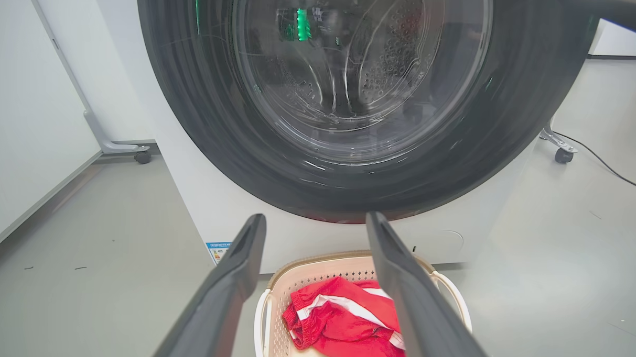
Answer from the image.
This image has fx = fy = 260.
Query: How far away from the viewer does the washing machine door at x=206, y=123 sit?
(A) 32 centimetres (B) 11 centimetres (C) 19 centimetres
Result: A
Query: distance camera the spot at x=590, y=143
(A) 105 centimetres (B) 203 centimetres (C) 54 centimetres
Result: A
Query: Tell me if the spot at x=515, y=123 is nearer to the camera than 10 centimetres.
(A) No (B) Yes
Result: A
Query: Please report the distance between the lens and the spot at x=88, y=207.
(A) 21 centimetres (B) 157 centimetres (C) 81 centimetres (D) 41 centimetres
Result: C
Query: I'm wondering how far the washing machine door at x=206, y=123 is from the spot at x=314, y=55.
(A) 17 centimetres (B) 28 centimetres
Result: A
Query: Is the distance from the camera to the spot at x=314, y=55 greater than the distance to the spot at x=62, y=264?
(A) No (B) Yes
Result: A
